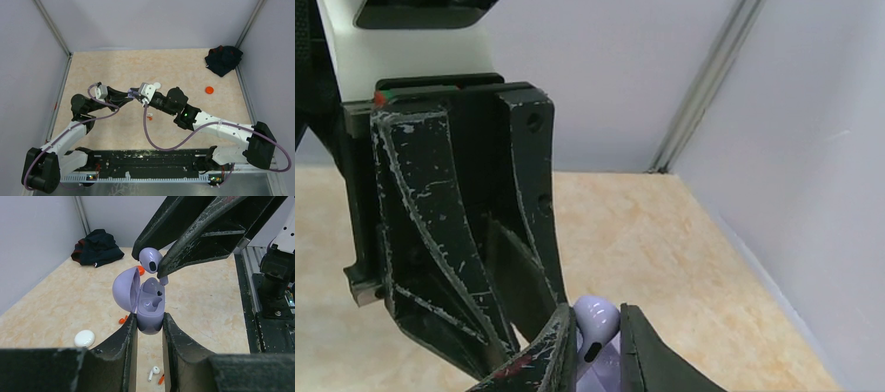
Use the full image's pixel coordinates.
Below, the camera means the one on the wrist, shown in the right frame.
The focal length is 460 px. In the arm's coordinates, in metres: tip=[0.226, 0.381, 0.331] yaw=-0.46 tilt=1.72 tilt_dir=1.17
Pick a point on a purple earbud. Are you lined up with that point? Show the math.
Purple earbud: pixel (596, 316)
Where the gripper would land, going straight down: (604, 315)
Gap right in the image ~ -0.004 m
Gap up in the image ~ -0.007 m
Image right, in the arm's axes = (cos(yaw), sin(yaw)) = (cos(-0.46), sin(-0.46)) = (0.896, -0.444)
Image up, in the arm's axes = (-sin(yaw), cos(yaw)) = (0.444, 0.896)
Move = gap right * image right + gap up * image up = -0.004 * (0.896, -0.444) + (-0.007) * (0.444, 0.896) = (-0.007, -0.004) m
Goal = tip + move = (0.226, 0.381) + (-0.007, -0.004) = (0.219, 0.377) m
Length of the move = sqrt((-0.007)**2 + (-0.004)**2) = 0.008 m
Lined up (within 0.02 m)? 0.008 < 0.02, so yes
